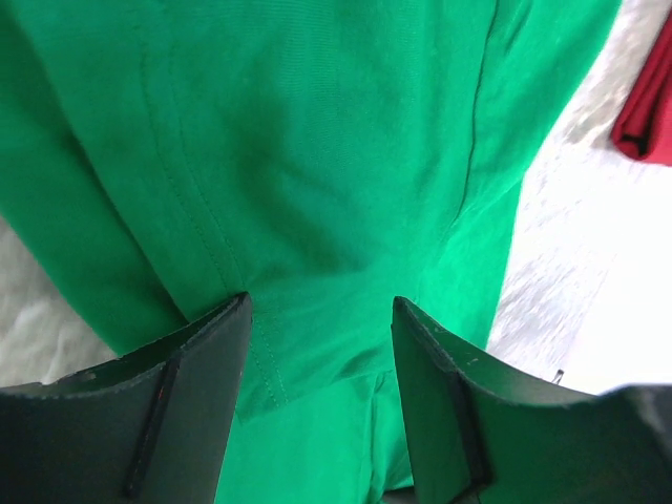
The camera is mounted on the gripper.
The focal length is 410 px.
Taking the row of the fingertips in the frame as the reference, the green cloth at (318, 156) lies above it.
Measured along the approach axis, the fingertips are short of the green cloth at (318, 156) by 3.3 cm.
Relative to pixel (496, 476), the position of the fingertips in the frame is higher.
